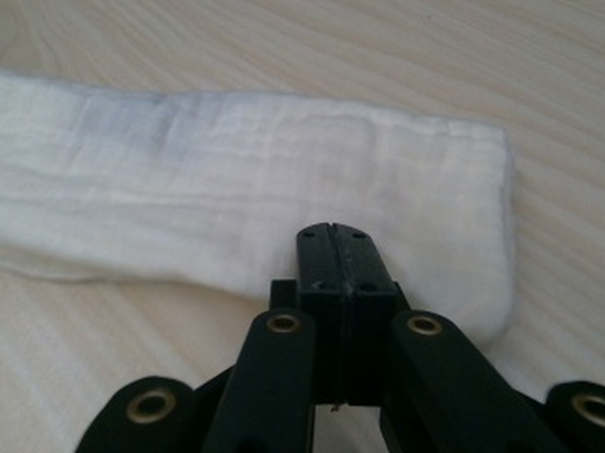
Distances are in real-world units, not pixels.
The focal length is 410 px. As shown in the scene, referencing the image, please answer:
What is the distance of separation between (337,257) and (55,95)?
10.0 centimetres

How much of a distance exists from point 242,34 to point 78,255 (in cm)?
12.5

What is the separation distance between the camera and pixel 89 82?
163 mm

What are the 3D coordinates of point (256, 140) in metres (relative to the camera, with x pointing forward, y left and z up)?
(0.114, 0.013, 0.024)

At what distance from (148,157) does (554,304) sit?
0.384 ft

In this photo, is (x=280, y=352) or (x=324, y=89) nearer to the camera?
(x=280, y=352)

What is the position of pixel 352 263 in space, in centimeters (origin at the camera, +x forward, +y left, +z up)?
(8.1, -1.0, -0.7)

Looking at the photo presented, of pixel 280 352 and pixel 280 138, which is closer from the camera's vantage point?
pixel 280 352

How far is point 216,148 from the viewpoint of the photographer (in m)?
0.112

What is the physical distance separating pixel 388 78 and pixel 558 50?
7.0cm

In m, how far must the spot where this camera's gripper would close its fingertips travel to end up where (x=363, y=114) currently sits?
0.041

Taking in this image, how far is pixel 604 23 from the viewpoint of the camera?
174mm

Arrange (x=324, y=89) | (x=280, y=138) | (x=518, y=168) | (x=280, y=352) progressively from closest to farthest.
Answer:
(x=280, y=352) < (x=280, y=138) < (x=518, y=168) < (x=324, y=89)

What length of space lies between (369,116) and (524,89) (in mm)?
78

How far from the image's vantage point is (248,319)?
101 millimetres

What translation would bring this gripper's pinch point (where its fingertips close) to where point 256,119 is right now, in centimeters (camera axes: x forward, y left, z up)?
(0.6, 1.8, 3.7)

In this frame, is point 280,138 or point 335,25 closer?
point 280,138

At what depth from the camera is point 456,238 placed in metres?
0.095

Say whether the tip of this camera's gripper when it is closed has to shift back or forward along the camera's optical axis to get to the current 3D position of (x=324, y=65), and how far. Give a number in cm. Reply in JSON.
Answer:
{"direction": "forward", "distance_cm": 5.3}

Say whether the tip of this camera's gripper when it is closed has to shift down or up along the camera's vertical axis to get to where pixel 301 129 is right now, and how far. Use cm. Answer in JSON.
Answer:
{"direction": "up", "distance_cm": 3.4}

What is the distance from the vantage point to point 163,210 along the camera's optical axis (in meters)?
0.097

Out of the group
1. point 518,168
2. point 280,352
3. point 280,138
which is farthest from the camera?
point 518,168

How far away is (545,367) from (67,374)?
12.4 cm

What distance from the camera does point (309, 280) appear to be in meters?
0.076

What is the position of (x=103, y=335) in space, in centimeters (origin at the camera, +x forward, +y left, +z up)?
(11.2, 5.5, -3.0)

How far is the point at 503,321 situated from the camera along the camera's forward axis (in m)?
0.095

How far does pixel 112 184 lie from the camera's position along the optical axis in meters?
0.102
